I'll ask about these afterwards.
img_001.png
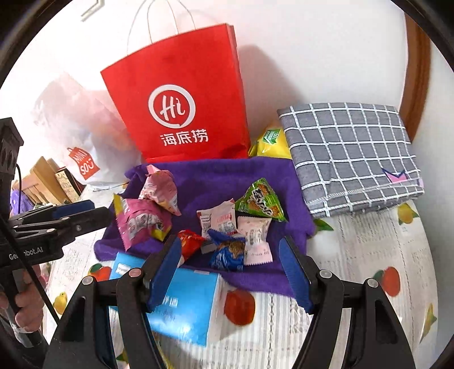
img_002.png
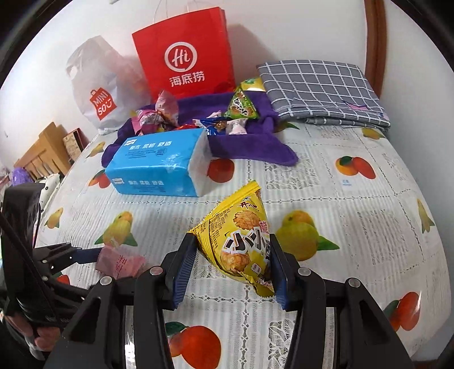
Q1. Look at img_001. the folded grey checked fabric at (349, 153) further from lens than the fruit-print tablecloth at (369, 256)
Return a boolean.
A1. True

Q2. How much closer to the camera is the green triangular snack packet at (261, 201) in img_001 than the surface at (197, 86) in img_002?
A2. 13.7 cm

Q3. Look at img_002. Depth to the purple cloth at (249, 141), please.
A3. Approx. 25.4 cm

